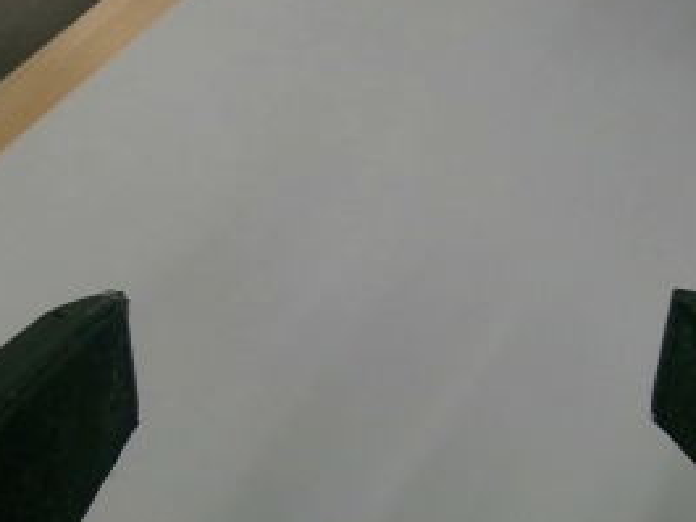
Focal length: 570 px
Q: Is the surface at (190, 203) less than 20 centimetres from the camera?
A. No B. Yes
A: A
Q: Say the depth of the surface at (274, 192).
A. 15.2 centimetres B. 29.0 centimetres C. 7.9 centimetres
A: B
Q: Say the depth of the surface at (185, 56).
A. 35.8 centimetres B. 21.1 centimetres C. 60.9 centimetres
A: A
Q: Which is closer: the surface at (455, 124), the surface at (471, 276)?
A. the surface at (455, 124) B. the surface at (471, 276)
A: B
Q: depth from camera for the surface at (576, 106)
A. 28.7 centimetres B. 13.1 centimetres
A: A
Q: Let me know the depth of the surface at (642, 158).
A. 26.5 centimetres B. 53.1 centimetres
A: A
Q: Distance, the surface at (190, 203) to the surface at (185, 56)?
A. 11.9 centimetres B. 19.5 centimetres C. 7.2 centimetres D. 32.0 centimetres
A: A
